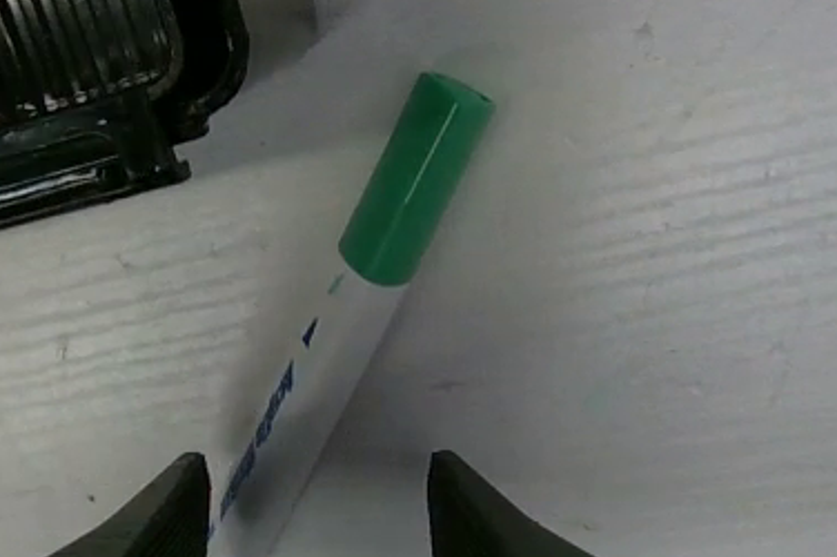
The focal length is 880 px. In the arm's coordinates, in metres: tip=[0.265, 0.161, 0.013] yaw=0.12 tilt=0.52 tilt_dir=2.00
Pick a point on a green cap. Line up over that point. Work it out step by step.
Green cap: pixel (446, 116)
Going straight down, the gripper lands at: (321, 453)
Offset right in the picture ≈ 0.019 m
Offset up in the picture ≈ 0.057 m
Picture right, in the arm's axes = (cos(yaw), sin(yaw)) = (cos(0.12), sin(0.12)) = (0.993, 0.120)
Picture up, in the arm's axes = (-sin(yaw), cos(yaw)) = (-0.120, 0.993)
Move = offset right · picture right + offset up · picture up = 0.019 · (0.993, 0.120) + 0.057 · (-0.120, 0.993) = (0.012, 0.059) m
Goal = tip + move = (0.265, 0.161) + (0.012, 0.059) = (0.277, 0.220) m
Length of the move = √(0.012² + 0.059²) = 0.060 m
Lined up already (within 0.02 m)? 0.060 ≥ 0.02, so no
